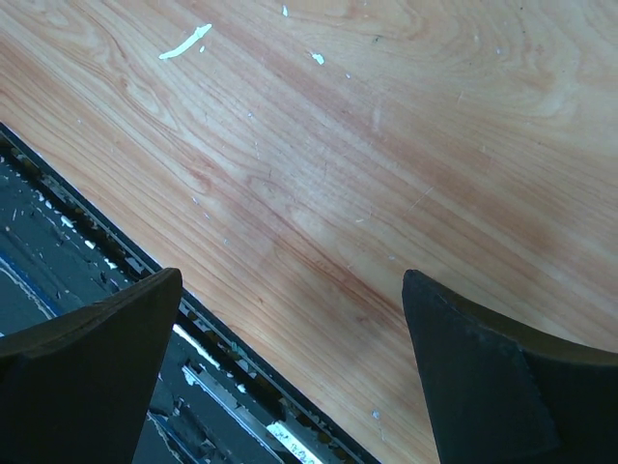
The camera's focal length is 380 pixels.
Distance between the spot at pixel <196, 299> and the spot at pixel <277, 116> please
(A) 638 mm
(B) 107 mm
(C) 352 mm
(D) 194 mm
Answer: B
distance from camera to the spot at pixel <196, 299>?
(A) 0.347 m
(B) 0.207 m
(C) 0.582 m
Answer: B
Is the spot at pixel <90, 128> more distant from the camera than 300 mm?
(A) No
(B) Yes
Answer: A
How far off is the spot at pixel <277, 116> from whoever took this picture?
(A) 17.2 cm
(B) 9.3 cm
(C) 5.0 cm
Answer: A
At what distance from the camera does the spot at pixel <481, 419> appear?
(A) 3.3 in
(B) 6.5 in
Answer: A
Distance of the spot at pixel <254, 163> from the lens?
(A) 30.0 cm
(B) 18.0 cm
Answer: B
